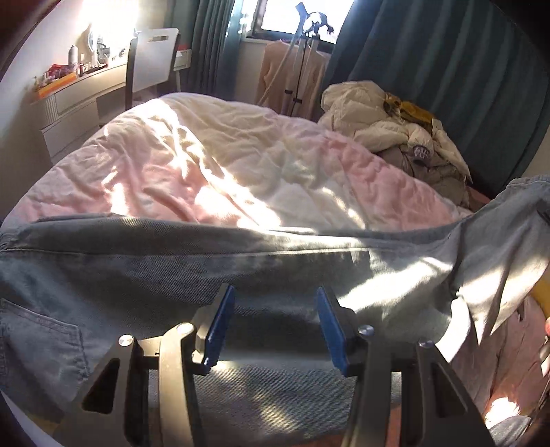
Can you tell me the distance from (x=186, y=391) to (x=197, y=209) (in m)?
0.234

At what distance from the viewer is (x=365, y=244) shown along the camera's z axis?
222 mm

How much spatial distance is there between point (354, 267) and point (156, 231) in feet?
0.624

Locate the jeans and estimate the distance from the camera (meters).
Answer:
(172, 268), 0.156 meters

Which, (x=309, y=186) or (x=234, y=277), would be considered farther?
(x=309, y=186)

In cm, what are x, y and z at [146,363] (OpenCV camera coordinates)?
(-5.1, 5.1, 6.0)

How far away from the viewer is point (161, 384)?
4.6 cm

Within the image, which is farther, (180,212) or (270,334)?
(180,212)

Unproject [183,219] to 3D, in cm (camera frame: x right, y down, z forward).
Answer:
(-10.9, -1.8, 23.5)

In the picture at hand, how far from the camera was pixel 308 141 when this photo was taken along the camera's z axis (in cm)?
39.0

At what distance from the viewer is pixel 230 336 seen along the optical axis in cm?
15.2

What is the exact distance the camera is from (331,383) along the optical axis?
134 millimetres

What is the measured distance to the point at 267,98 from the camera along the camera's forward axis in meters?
1.136

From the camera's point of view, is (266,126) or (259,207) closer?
(259,207)

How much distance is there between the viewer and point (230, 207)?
26.8cm

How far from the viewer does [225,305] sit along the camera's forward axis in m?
0.099

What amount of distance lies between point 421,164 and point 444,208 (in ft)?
1.524

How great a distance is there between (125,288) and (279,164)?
0.295 metres
